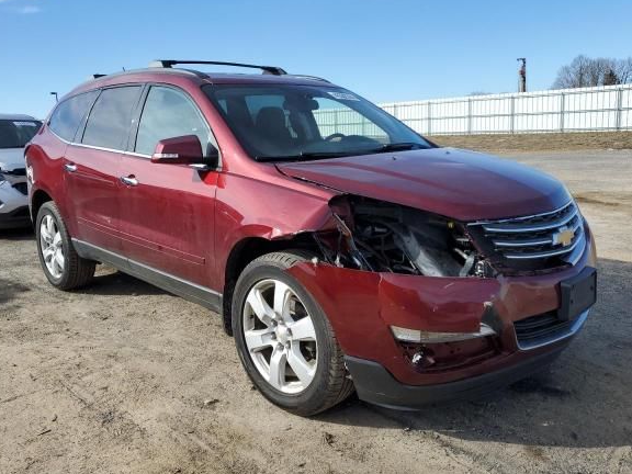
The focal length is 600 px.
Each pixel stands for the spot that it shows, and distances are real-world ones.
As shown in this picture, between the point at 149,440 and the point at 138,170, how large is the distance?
1.96m

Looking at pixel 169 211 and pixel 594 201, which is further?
pixel 594 201

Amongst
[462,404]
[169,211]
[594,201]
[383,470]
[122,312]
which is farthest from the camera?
[594,201]

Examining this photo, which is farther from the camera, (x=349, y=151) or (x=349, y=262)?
(x=349, y=151)

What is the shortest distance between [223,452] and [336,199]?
1.31 meters

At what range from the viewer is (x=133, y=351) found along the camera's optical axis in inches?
161

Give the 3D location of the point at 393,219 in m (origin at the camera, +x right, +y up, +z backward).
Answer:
(0.38, 0.08, -2.92)

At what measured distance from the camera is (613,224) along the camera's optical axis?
8.13 m

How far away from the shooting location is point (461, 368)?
8.75ft

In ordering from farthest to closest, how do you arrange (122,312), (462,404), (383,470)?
(122,312), (462,404), (383,470)

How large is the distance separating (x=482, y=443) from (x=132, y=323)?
9.46 feet

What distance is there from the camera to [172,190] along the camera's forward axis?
151 inches

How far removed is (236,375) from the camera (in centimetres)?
366

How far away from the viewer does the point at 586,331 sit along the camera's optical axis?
4.16 meters

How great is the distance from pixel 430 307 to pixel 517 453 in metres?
0.83

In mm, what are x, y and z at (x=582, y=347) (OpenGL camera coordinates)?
(1749, -725, -3905)

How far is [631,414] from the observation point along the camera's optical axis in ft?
10.1

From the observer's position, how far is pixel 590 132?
34.9 meters

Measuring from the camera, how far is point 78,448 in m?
2.88

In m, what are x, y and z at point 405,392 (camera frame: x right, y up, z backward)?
(0.40, -0.70, -2.68)

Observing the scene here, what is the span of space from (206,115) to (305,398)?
1849 millimetres

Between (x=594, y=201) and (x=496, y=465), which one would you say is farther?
(x=594, y=201)

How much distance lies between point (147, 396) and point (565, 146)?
3006cm
